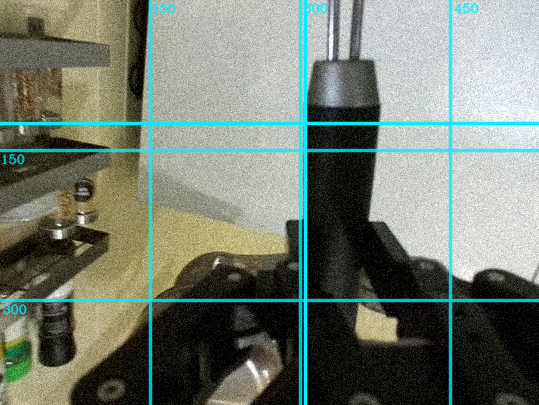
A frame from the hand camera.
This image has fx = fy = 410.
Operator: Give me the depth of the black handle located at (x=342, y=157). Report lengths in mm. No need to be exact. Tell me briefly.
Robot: It's 137 mm away.
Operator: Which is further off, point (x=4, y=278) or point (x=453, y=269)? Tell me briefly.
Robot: Point (x=453, y=269) is the farther one.
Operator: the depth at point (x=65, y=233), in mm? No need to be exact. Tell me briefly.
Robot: It's 523 mm away.
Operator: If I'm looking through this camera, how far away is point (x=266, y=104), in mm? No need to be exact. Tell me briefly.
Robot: 619 mm.
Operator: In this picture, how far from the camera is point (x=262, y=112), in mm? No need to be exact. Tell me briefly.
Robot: Estimated at 624 mm.
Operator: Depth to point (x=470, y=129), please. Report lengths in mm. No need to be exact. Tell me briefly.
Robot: Depth: 580 mm.
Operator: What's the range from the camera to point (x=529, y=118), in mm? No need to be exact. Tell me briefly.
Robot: 561 mm or so.
